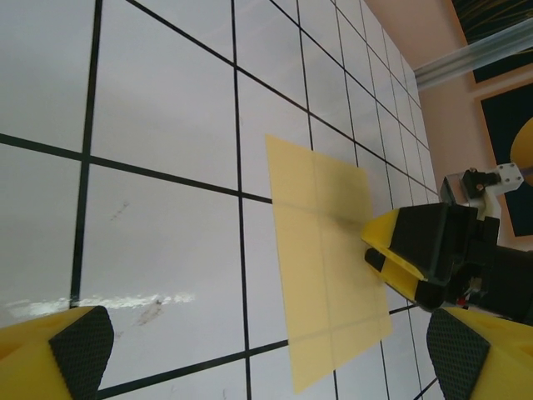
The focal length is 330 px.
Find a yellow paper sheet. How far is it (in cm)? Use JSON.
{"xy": [337, 317], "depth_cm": 28.6}
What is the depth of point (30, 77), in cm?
13.8
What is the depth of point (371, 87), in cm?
49.3
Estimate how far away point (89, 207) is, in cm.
14.6
